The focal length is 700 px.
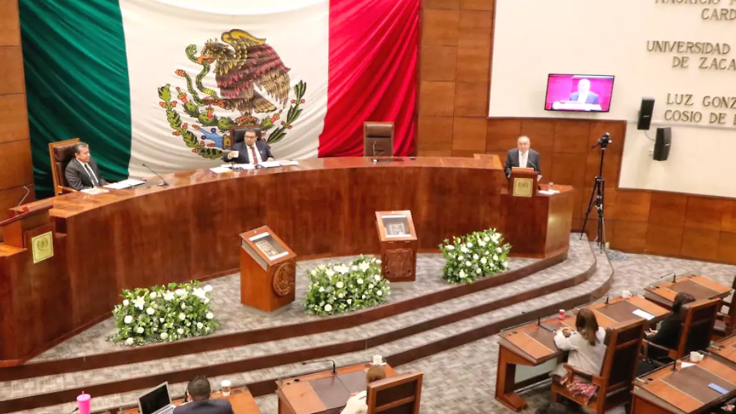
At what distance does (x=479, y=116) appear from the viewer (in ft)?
31.6

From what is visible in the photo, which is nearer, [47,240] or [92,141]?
[47,240]

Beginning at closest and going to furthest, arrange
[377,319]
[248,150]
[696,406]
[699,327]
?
1. [696,406]
2. [699,327]
3. [377,319]
4. [248,150]

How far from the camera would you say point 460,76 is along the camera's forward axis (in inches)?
376

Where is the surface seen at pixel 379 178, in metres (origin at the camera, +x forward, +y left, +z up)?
(8.02, -0.13, 0.33)

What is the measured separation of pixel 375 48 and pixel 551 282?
394cm

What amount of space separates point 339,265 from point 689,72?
216 inches

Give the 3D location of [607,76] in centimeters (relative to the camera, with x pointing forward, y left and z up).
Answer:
(920, -315, 172)

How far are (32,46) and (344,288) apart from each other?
4.00m

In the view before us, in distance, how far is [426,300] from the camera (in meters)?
7.03

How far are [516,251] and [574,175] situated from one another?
207 centimetres

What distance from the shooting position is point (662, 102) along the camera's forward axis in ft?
30.1

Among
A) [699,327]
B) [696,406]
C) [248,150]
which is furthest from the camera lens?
[248,150]

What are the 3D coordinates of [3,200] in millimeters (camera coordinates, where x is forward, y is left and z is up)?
(6927, 3586, 63)

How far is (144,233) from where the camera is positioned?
645cm

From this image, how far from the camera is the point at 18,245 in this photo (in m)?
5.33

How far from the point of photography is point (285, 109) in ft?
29.9

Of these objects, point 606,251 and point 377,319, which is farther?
point 606,251

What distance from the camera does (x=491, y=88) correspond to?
9541 mm

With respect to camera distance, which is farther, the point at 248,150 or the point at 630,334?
the point at 248,150

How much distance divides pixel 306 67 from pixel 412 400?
5835 millimetres

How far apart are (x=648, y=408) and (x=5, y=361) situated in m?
4.68

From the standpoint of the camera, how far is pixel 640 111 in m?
9.11
